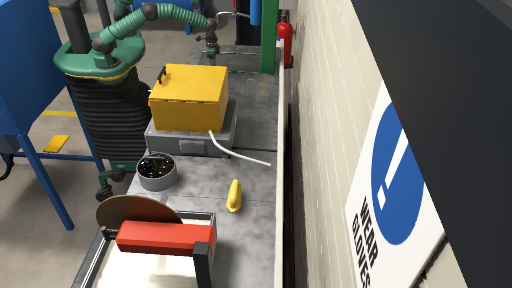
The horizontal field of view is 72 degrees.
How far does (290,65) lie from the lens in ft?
10.332

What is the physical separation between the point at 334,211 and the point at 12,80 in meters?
1.749

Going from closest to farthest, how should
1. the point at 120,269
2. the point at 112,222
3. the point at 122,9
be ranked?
the point at 112,222, the point at 120,269, the point at 122,9

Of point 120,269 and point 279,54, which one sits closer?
point 120,269

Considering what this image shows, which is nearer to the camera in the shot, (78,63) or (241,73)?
(78,63)

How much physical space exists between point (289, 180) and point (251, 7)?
1.163 meters

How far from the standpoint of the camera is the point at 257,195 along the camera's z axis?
159.5 centimetres

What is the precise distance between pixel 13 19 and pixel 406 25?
2.096 metres

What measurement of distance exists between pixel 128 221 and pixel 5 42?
134.1 centimetres

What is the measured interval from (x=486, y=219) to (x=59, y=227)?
2794 millimetres

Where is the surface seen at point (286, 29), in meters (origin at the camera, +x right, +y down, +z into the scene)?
(0.248, -0.930, 2.870)

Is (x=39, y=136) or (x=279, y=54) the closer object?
(x=279, y=54)

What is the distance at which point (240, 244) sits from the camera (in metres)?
1.401

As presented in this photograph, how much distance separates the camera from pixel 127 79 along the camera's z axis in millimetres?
2105

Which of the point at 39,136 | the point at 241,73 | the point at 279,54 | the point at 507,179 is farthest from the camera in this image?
the point at 39,136

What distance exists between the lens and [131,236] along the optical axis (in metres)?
0.964

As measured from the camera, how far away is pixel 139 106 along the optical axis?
2.213 meters

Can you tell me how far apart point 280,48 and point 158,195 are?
148.6 centimetres

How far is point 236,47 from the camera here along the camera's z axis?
271.8 cm

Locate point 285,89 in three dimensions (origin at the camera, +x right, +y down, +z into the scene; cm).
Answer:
(31.8, -58.8, 381.3)

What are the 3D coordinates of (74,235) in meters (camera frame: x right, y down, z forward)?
(-1.240, 0.625, 2.413)

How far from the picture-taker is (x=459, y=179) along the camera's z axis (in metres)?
0.164

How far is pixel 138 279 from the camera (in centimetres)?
115.4
